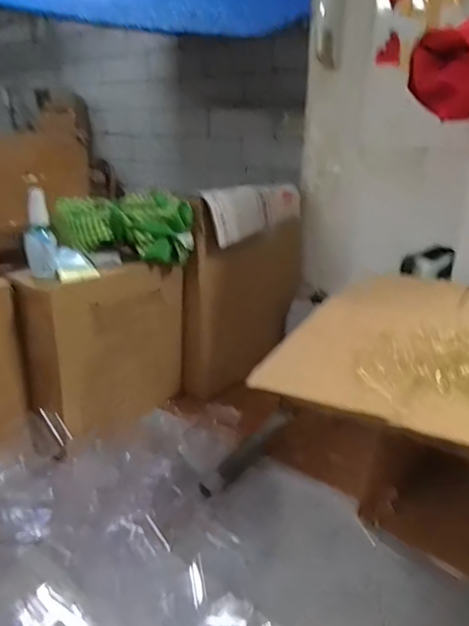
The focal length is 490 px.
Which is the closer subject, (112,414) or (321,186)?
(112,414)

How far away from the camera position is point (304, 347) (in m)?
0.574

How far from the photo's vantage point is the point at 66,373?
71.0 cm

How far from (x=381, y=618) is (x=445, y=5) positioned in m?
0.928

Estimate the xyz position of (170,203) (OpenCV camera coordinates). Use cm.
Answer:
(-10.6, -18.2, 80.8)

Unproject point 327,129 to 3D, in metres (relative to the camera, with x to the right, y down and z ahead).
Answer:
(0.195, -0.385, 1.017)

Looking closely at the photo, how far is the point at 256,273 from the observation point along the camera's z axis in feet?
3.040

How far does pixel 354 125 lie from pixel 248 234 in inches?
13.66

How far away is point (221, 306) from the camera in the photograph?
2.940 ft

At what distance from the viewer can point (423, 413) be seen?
1.493 ft

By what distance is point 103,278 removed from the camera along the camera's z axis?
0.707 m

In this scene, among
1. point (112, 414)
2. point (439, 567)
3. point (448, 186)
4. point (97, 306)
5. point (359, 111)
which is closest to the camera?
point (439, 567)

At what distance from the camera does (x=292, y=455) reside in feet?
2.514

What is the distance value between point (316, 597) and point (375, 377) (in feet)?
0.818

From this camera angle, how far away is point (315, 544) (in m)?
0.580

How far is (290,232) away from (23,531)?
691 millimetres

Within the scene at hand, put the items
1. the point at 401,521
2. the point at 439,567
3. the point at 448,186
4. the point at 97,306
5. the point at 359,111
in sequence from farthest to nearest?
1. the point at 359,111
2. the point at 448,186
3. the point at 97,306
4. the point at 401,521
5. the point at 439,567

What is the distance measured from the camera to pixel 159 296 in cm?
80.5

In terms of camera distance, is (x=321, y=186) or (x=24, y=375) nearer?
(x=24, y=375)

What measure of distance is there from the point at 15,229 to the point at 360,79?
2.363 feet

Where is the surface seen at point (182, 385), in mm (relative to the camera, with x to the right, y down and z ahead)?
(-99, 136, 917)

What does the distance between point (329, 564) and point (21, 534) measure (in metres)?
0.378

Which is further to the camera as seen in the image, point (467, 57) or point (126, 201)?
point (126, 201)
